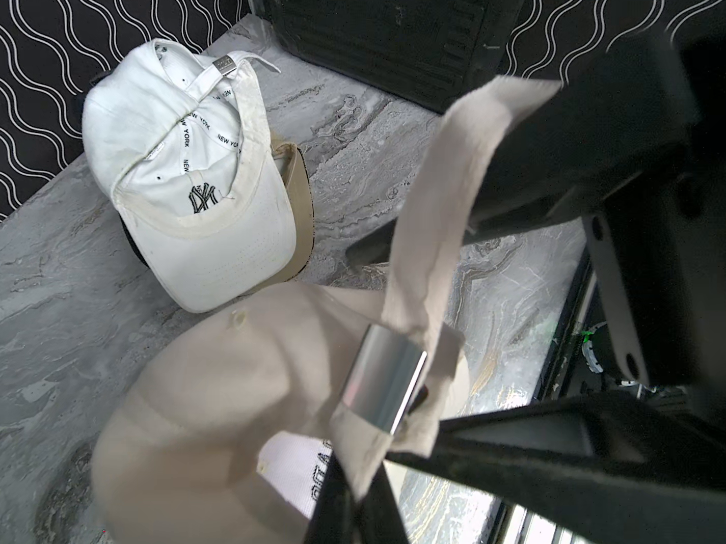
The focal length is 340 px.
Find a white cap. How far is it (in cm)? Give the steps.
Pixel: (174, 123)
Edge pixels: (103, 191), (271, 155)
Span in the image = sqrt((271 - 103)**2 + (191 - 155)**2) = 172 px
Actual span ~ 16.5 cm
Depth = focal length * actual span / span in the image = 340 * 16.5 / 172 = 32.6 cm
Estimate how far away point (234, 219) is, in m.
0.374
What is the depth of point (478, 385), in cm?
39.7
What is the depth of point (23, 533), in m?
0.331
